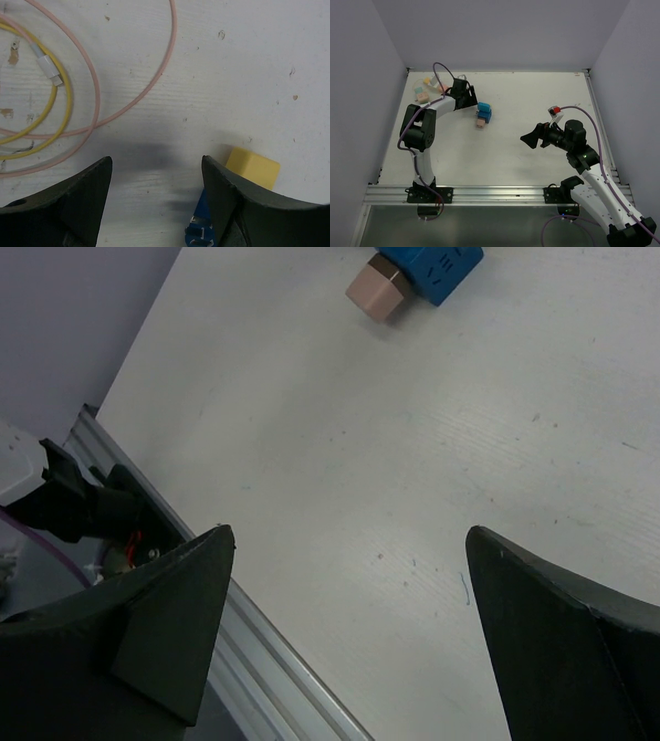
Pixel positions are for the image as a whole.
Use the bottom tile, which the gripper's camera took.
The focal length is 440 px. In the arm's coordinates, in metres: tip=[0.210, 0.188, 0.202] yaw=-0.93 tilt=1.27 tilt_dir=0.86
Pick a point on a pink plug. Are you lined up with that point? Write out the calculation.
Pink plug: pixel (377, 290)
Spot straight below the gripper: (506, 582)
Error right in the picture ≈ -0.064 m
Error up in the picture ≈ 0.237 m
Picture right, in the arm's axes = (cos(yaw), sin(yaw)) = (cos(-0.93), sin(-0.93)) = (0.598, -0.802)
Picture up, in the arm's axes = (-sin(yaw), cos(yaw)) = (0.802, 0.598)
Move = error right * picture right + error up * picture up = -0.064 * (0.598, -0.802) + 0.237 * (0.802, 0.598) = (0.152, 0.193) m
Goal = tip + move = (0.210, 0.188) + (0.152, 0.193) = (0.362, 0.381) m
Distance to move = sqrt(0.152^2 + 0.193^2) = 0.246 m
Lined up (within 0.02 m)? 0.246 >= 0.02, so no
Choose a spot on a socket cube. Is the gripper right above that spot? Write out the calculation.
Socket cube: pixel (430, 263)
Spot straight below the gripper: (506, 582)
Error right in the picture ≈ -0.019 m
Error up in the picture ≈ 0.249 m
Picture right, in the arm's axes = (cos(yaw), sin(yaw)) = (cos(-0.93), sin(-0.93)) = (0.598, -0.802)
Picture up, in the arm's axes = (-sin(yaw), cos(yaw)) = (0.802, 0.598)
Move = error right * picture right + error up * picture up = -0.019 * (0.598, -0.802) + 0.249 * (0.802, 0.598) = (0.188, 0.164) m
Goal = tip + move = (0.210, 0.188) + (0.188, 0.164) = (0.398, 0.352) m
Distance to move = sqrt(0.188^2 + 0.164^2) = 0.249 m
Lined up (within 0.02 m)? 0.249 >= 0.02, so no
